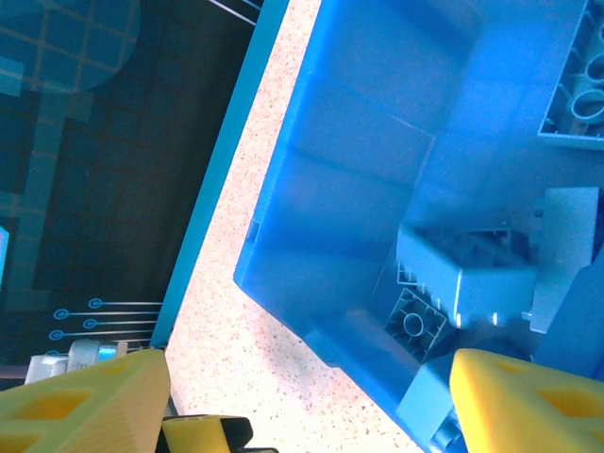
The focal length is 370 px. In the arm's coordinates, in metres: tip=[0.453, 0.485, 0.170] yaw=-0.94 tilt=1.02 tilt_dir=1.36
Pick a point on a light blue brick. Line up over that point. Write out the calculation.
Light blue brick: pixel (462, 274)
Where the gripper would land: (518, 339)
Error right in the picture: about 0.009 m, after correcting for the viewing angle (in raw pixels, the point is left of the landing spot)
Error up in the picture: about 0.028 m
Picture right, in the arm's axes = (cos(yaw), sin(yaw)) = (cos(-0.94), sin(-0.94)) = (0.590, -0.808)
Picture up, in the arm's axes = (-sin(yaw), cos(yaw)) = (0.808, 0.590)
Move = error right * picture right + error up * picture up = 0.009 * (0.590, -0.808) + 0.028 * (0.808, 0.590) = (0.028, 0.009) m
Target = tip + move = (0.453, 0.485) + (0.028, 0.009) = (0.481, 0.494) m
Length of the move = sqrt(0.028^2 + 0.009^2) = 0.029 m
Already lined up (within 0.02 m)? 0.029 >= 0.02, so no
